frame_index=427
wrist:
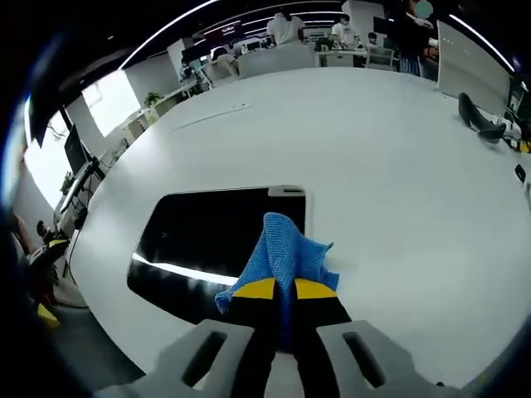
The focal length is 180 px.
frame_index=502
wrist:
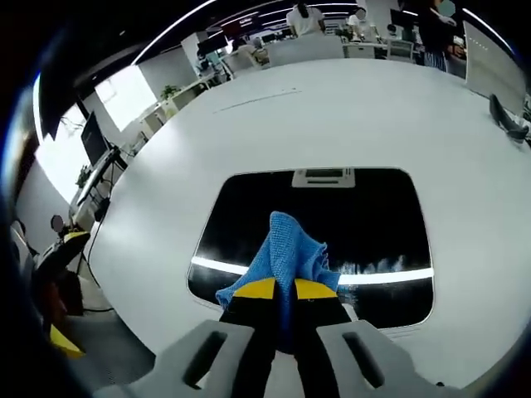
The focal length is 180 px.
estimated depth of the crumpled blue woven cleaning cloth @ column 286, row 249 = 12 centimetres
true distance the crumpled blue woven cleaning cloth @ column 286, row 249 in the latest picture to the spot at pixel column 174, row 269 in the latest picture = 15 centimetres
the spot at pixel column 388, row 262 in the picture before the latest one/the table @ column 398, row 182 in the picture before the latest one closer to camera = the spot at pixel column 388, row 262 in the picture before the latest one
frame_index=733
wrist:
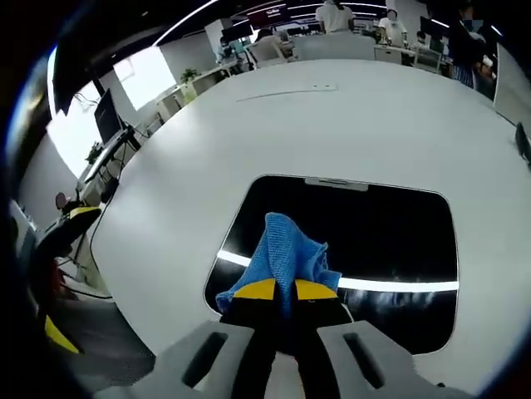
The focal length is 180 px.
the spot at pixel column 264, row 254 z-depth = 12 centimetres
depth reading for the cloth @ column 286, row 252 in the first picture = 12 centimetres
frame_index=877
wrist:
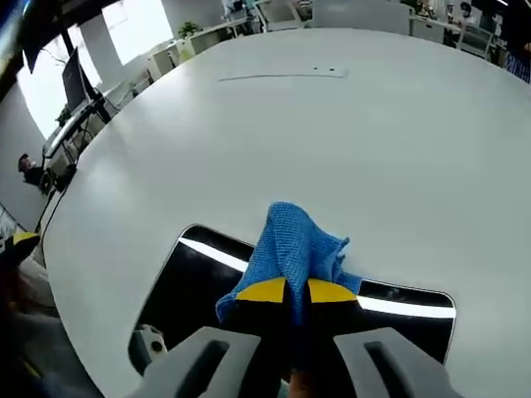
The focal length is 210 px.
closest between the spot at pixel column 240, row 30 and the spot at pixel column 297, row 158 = the spot at pixel column 297, row 158
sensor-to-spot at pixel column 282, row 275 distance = 11 centimetres
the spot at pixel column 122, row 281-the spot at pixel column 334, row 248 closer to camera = the spot at pixel column 334, row 248
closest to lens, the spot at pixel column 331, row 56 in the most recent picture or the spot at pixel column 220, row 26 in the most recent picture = the spot at pixel column 331, row 56 in the most recent picture
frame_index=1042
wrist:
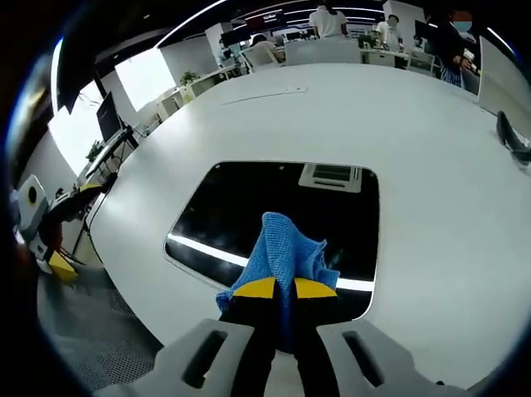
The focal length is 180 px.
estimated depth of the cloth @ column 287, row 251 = 11 centimetres
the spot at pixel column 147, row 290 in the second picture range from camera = 17 centimetres
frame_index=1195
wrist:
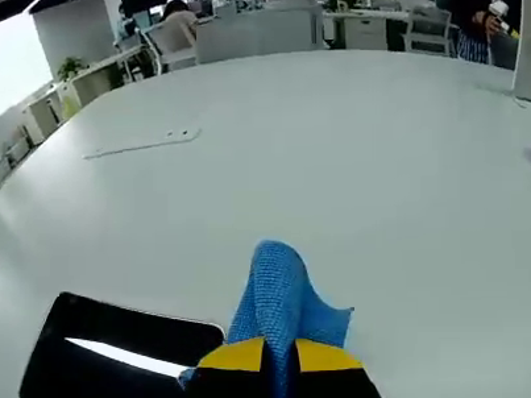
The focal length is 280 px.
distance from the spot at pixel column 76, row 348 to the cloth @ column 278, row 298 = 23 centimetres
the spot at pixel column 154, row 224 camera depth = 32 centimetres
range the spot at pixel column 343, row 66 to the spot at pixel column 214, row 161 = 52 centimetres
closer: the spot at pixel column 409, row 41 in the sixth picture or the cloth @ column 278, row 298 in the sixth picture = the cloth @ column 278, row 298 in the sixth picture
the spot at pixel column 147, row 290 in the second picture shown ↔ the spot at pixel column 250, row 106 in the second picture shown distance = 48 centimetres
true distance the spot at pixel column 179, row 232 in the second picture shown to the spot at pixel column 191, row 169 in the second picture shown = 14 centimetres
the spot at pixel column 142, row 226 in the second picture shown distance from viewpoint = 25 centimetres
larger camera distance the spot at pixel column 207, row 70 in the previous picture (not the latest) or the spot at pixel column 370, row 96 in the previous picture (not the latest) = the spot at pixel column 207, row 70 in the previous picture (not the latest)
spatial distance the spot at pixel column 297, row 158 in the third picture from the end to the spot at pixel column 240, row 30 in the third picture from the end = 447 centimetres
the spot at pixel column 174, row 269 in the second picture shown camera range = 18 centimetres
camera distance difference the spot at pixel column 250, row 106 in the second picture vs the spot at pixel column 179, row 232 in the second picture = 22 centimetres
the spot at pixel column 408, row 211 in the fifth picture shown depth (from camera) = 14 centimetres
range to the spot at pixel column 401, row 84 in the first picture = 44 centimetres
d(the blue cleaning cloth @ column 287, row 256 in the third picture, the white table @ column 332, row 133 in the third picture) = 21 centimetres
